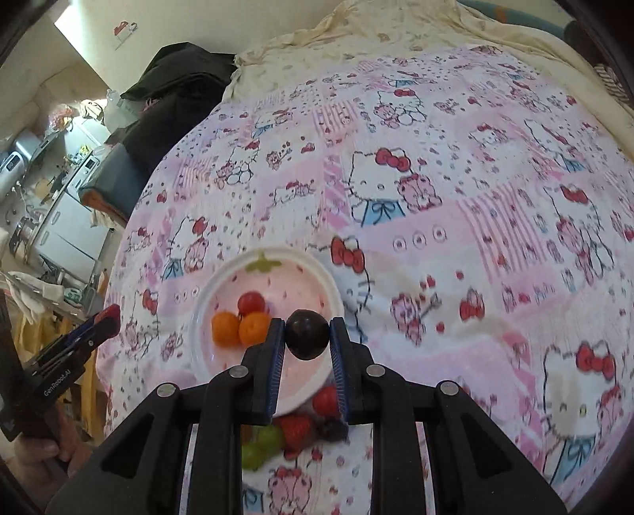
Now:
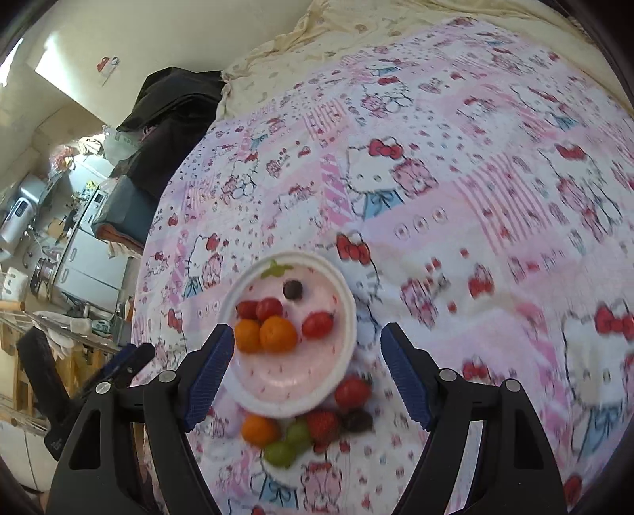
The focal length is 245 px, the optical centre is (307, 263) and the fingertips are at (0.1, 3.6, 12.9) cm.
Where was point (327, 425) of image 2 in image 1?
[301, 431]
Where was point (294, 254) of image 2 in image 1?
[284, 250]
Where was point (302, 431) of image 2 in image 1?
[273, 435]
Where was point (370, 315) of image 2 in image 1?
[356, 324]
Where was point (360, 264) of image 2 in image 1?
[353, 271]
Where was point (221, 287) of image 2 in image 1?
[203, 273]
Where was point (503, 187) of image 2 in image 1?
[505, 217]
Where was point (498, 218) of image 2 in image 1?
[497, 246]
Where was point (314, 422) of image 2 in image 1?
[288, 426]
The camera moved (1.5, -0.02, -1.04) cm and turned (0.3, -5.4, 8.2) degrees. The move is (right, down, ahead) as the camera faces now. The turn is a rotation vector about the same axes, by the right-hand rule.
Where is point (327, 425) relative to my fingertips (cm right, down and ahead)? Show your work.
Same point in image 1: (301, 431)
Lens distortion: significant, but it mostly cancels in the depth
Corrected for the turn = (301, 431) rotated by (-0.3, 5.4, -8.2) degrees = (348, 432)
Parallax in x = 348 − 327 = 21 px
Pixels from centre = 348 − 307 = 41 px
Depth = (focal length × move right − pixels from centre × move ahead) / parallax = (245 × 1.5 − 41 × (-1.04)) / 21 = (367.5 − (-42.64)) / 21 = 410.14 / 21 = 19.5 cm
Right of the camera ≈ 1.9 cm
Down from the camera ≈ 15.4 cm
From the fingertips = (right, down, depth) − fingertips = (1.9, 15.4, 19.5) − (0.1, 3.6, 12.9) = (1.8, 11.8, 6.6) cm
Between the fingers? no
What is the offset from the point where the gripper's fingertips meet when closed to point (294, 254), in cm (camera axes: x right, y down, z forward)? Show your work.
Same point in image 1: (284, 250)
Lens distortion: small
Corrected for the turn = (284, 250) rotated by (-0.3, 5.4, -8.2) degrees = (306, 253)
Parallax in x = 306 − 294 = 12 px
Pixels from centre = 306 − 307 = -1 px
Depth = (focal length × move right − pixels from centre × move ahead) / parallax = (245 × 1.5 − (-1) × (-1.04)) / 12 = (367.5 − 1.04) / 12 = 366.46 / 12 = 30.5 cm
Right of the camera = (x − centre x) × depth / focal length = (294 − 307) × 30.5 / 245 = -1.6 cm
Down from the camera = (y − centre y) × depth / focal length = (254 − 263) × 30.5 / 245 = -1.1 cm
From the fingertips = (right, down, depth) − fingertips = (-1.6, -1.1, 30.5) − (0.1, 3.6, 12.9) = (-1.7, -4.7, 17.6) cm
Between the fingers? no
